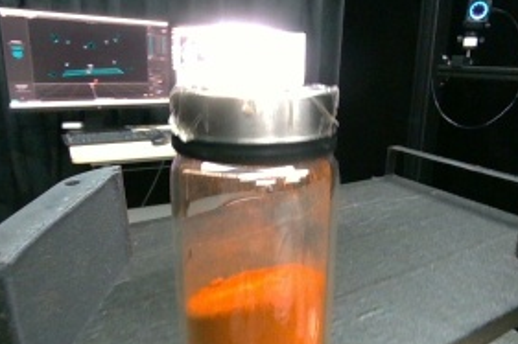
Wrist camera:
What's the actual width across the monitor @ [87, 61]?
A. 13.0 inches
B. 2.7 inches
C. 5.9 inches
A.
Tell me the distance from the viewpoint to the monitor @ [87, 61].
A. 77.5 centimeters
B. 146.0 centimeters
B.
